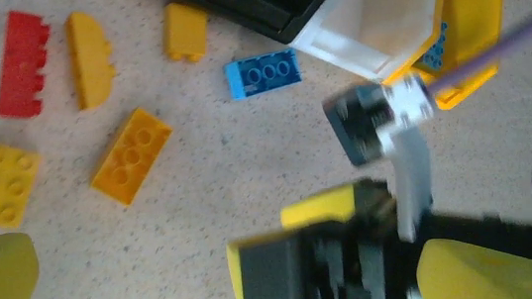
If the arm picks up the yellow lego at x=129, y=158 and sets it down on the blue lego at x=259, y=74, is its sideways motion in the image leftward?
No
If I poke the yellow lego at x=129, y=158 on its right side, will it slide toward the centre of the photo?
No
Taking the top-left corner as the origin, which would have the minimum y pixel coordinate, the blue lego at x=259, y=74 or the yellow lego at x=129, y=158?
The blue lego
